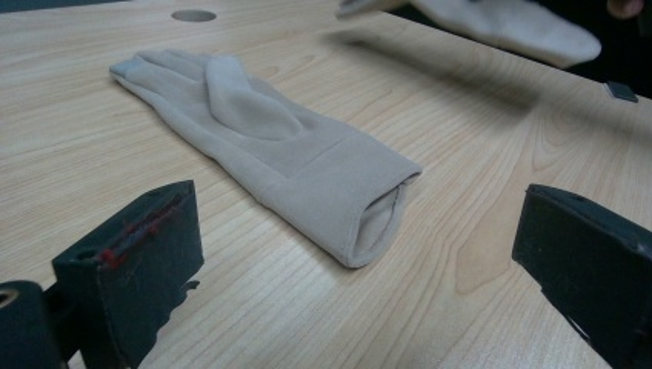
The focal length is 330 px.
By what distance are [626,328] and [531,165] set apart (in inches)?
7.53

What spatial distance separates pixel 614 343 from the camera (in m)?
0.064

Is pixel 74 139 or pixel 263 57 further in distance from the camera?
pixel 263 57

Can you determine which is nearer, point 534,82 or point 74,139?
point 74,139

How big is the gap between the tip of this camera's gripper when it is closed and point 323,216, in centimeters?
5.9

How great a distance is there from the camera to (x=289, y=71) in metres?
0.302

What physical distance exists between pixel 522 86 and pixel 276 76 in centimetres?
24.5

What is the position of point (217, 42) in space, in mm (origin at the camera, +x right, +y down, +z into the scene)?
(-110, -144, 336)

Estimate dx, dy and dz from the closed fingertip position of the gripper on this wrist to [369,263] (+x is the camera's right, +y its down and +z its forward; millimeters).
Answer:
(10, 29, 39)

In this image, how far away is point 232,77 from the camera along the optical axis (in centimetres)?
23.2

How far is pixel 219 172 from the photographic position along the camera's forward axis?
7.40 inches

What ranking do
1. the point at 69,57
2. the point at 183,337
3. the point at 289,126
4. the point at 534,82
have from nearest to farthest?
the point at 183,337, the point at 289,126, the point at 69,57, the point at 534,82

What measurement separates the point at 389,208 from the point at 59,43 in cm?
32.5

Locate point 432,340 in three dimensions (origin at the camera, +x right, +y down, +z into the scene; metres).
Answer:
(0.041, 0.060, 0.128)

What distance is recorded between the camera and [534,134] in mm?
262

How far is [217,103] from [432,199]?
0.147 m

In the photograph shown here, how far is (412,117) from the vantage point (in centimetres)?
26.1

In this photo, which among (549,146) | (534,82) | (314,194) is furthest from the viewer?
(534,82)

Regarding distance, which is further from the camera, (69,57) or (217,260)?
(69,57)

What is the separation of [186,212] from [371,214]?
112 millimetres

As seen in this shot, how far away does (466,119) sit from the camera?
26.9cm

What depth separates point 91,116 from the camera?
8.52 inches

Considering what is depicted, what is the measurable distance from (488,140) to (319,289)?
0.180m

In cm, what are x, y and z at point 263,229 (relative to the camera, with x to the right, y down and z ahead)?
(-3.0, 2.2, 16.0)

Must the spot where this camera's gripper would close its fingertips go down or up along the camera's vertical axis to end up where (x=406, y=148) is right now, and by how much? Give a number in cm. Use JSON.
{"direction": "up", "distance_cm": 3.2}

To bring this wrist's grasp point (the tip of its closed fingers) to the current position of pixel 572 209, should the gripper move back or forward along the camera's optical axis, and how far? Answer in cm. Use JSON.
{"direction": "back", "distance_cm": 4.2}

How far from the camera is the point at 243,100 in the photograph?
0.216 m
